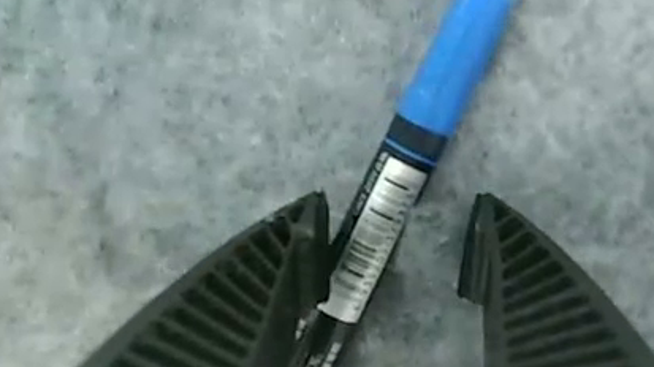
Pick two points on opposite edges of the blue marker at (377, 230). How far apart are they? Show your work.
Real span: about 1.0 cm
Edges: (347, 215), (398, 241)
Span in the image = sqrt((398 - 347)^2 + (241 - 215)^2) = 57 px
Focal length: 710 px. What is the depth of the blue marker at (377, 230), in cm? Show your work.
Distance from the camera = focal length * real span / span in the image = 710 * 1.0 / 57 = 12.5 cm
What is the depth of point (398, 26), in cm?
12.3
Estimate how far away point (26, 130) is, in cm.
13.4
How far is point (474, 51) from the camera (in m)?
0.11
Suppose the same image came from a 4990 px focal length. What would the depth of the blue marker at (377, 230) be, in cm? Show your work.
Distance from the camera = focal length * real span / span in the image = 4990 * 1.0 / 57 = 87.5 cm
